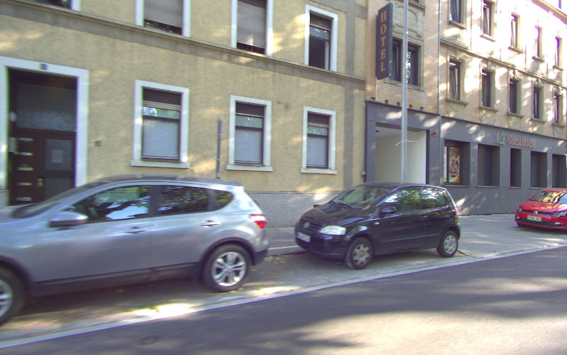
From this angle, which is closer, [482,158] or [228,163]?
[228,163]

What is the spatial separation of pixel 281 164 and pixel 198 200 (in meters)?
4.94

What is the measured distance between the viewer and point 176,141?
886 centimetres

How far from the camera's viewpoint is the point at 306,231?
20.4 feet

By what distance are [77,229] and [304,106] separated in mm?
7993

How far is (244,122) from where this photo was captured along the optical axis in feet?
32.1

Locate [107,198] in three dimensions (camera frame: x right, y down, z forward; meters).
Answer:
(-2.14, 0.24, 3.91)

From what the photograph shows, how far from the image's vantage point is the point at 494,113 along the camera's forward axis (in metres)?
15.8

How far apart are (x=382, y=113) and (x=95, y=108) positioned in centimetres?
926

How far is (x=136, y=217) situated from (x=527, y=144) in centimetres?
2038

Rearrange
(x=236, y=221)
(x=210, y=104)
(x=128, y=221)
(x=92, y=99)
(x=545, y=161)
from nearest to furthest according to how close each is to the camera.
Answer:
(x=128, y=221), (x=236, y=221), (x=92, y=99), (x=210, y=104), (x=545, y=161)

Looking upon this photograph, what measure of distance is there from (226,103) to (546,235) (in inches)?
414

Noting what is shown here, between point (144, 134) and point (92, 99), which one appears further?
point (144, 134)

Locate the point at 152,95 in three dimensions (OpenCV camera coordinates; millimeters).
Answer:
(-3462, -2094, 8465)

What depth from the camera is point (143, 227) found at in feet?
13.0

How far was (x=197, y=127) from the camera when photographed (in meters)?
8.84

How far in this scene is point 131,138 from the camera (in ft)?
26.6

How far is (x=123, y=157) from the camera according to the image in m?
8.03

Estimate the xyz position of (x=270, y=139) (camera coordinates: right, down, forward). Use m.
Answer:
(-0.41, -1.13, 9.90)

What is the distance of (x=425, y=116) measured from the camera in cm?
1301

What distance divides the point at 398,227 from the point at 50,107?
8.77 m

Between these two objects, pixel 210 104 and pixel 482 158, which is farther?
pixel 482 158

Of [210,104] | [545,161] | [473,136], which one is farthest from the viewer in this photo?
[545,161]
